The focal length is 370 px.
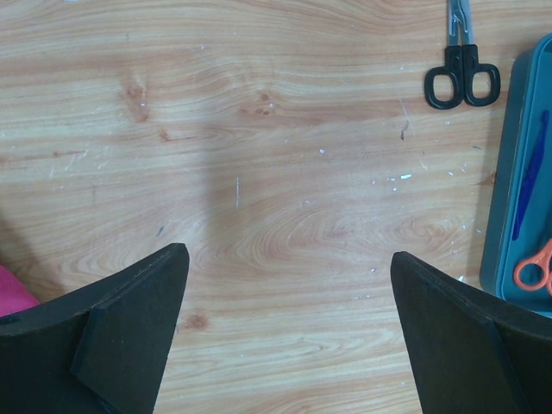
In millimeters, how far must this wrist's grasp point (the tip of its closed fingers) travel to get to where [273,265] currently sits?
141

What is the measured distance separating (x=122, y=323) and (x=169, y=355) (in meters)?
0.213

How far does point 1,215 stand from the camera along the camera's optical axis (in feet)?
0.878

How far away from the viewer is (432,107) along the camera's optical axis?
0.288m

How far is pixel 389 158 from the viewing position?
289 millimetres

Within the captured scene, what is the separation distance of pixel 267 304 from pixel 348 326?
0.226 ft

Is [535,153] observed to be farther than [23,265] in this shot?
Yes

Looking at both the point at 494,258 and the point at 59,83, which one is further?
the point at 494,258

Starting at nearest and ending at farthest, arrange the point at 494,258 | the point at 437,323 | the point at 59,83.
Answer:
the point at 437,323 < the point at 59,83 < the point at 494,258

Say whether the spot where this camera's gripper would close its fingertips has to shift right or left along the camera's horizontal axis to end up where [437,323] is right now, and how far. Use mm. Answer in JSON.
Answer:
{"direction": "right", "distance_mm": 40}

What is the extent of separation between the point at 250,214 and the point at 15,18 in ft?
0.684

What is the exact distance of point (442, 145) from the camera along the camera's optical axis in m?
0.292

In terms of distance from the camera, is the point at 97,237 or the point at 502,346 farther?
the point at 97,237

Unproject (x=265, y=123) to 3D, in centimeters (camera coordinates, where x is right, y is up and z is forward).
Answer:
(-0.8, 6.2, 27.8)

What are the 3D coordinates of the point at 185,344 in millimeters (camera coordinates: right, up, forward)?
(-69, -106, 287)

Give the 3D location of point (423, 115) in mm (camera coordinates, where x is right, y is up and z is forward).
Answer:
(116, 72, 288)

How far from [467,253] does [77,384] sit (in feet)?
0.987

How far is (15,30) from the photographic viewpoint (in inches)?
10.18

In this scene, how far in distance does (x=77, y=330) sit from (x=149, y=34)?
0.245 metres

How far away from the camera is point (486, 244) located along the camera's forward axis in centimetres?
30.0

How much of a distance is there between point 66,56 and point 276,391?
0.294 metres

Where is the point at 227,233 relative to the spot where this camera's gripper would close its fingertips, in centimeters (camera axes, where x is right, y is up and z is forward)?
(-4.1, 0.0, 13.4)

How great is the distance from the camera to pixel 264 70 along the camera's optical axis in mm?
275

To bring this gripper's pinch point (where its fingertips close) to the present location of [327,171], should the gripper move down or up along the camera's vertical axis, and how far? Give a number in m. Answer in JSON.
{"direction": "up", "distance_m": 0.047}

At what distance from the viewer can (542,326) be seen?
72mm

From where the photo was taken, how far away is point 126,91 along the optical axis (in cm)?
26.8

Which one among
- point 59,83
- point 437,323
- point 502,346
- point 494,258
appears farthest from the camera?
point 494,258
